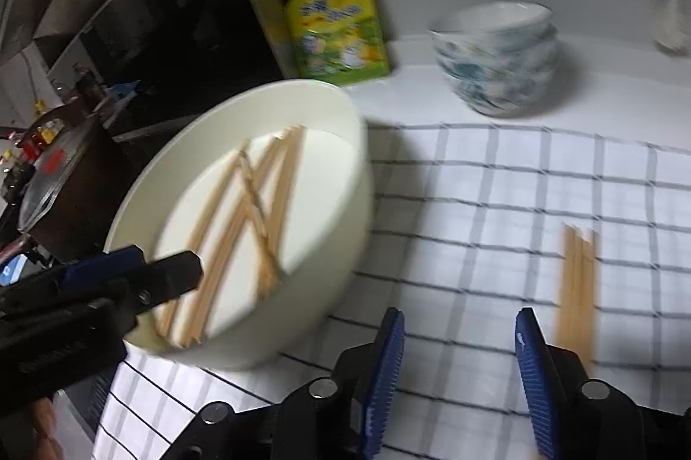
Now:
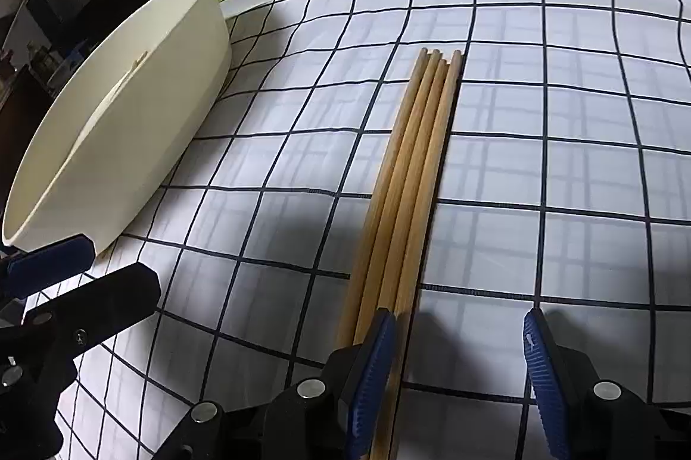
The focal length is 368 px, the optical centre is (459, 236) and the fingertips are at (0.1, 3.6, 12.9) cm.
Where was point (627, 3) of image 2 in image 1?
out of view
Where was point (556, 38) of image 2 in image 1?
[659, 217]
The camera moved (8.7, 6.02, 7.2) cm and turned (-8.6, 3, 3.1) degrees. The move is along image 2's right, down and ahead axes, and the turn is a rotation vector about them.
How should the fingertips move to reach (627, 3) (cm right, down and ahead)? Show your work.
Match in image 1: out of view, so can't triangulate
Depth ~ 18.9 cm
Right of the camera ~ 11.2 cm
Down from the camera ~ -15.5 cm
Offset = (right, down, depth) - fingertips = (11.2, -15.5, 18.9) - (0.1, 3.6, 12.9) = (11.1, -19.1, 6.0) cm
Between the fingers? no
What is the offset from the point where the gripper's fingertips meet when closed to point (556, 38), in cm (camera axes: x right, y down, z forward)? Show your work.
Match in image 1: (659, 217)
Lens distortion: too large to triangulate
Depth ~ 20.3 cm
Right of the camera ~ 6.1 cm
Down from the camera ~ -12.6 cm
Offset = (right, down, depth) - fingertips = (6.1, -12.6, 20.3) - (0.1, 3.6, 12.9) = (6.0, -16.2, 7.4) cm
Between the fingers? no
